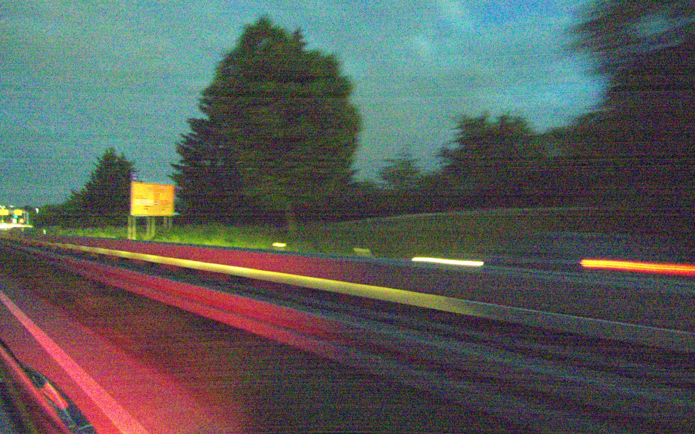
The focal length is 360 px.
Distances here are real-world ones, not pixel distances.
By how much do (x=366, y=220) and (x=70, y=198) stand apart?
7765 cm

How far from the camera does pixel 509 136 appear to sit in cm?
3782

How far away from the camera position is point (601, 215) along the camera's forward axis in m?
13.2

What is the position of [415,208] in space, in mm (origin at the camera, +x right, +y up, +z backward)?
(5172, 532, -25681)

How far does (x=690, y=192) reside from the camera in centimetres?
1143

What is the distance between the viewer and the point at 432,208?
81.7 feet

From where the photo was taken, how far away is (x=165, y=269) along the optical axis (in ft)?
42.8

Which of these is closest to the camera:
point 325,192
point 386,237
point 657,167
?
point 657,167

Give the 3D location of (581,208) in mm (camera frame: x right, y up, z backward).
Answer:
(10498, 323, -15848)

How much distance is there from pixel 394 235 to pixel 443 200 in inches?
253

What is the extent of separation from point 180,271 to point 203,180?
3368cm

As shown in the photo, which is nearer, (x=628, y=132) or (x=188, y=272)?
(x=188, y=272)

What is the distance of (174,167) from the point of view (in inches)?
1732

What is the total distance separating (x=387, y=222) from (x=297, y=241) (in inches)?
236

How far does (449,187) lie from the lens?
24889 millimetres

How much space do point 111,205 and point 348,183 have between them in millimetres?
48072

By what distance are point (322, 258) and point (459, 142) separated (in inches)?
1134

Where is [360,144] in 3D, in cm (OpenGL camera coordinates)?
(129, 485, -2540)

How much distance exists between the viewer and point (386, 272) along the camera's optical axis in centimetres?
1309

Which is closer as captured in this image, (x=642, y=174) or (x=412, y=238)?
(x=642, y=174)

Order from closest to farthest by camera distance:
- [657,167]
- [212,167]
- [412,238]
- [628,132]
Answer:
1. [657,167]
2. [628,132]
3. [412,238]
4. [212,167]

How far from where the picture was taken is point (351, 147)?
904 inches

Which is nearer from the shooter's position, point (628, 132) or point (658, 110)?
point (658, 110)
